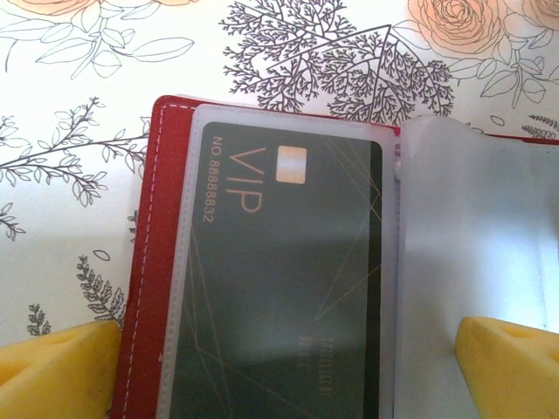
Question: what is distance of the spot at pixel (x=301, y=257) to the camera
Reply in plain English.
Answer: Close to 10 cm.

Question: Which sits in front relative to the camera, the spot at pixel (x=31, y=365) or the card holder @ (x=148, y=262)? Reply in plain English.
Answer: It's the spot at pixel (x=31, y=365).

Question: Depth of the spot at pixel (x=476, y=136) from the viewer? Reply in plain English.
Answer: 11 cm or so.

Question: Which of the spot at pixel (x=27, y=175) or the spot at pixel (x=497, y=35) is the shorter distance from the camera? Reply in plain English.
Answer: It looks like the spot at pixel (x=27, y=175) is nearer.

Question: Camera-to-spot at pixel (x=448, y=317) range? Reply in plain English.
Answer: Looks like 10 cm.

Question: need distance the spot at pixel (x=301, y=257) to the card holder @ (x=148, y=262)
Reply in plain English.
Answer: Approximately 4 cm.

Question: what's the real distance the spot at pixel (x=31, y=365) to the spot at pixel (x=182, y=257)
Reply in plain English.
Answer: Around 4 cm, point to point.

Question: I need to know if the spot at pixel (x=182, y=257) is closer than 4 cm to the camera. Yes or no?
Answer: no

